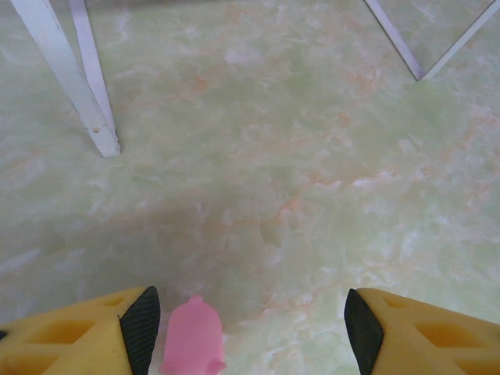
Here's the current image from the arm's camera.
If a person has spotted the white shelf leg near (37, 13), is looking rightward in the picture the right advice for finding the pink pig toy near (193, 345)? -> yes
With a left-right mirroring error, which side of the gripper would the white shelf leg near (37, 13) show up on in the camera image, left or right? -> right
